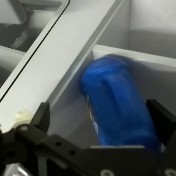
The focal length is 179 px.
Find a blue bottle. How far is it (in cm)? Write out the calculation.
Location: (118, 97)
Opposite edges: (92, 118), (143, 99)
Apparent span = √((143 − 92)² + (118 − 99)²) = 54 px
Real span ≈ 4.7 cm
Distance from the camera = focal length × real span / apparent span = 179 × 4.7 / 54 = 15.6 cm
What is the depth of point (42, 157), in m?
0.10
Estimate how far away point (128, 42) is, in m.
0.30
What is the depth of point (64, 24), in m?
0.23
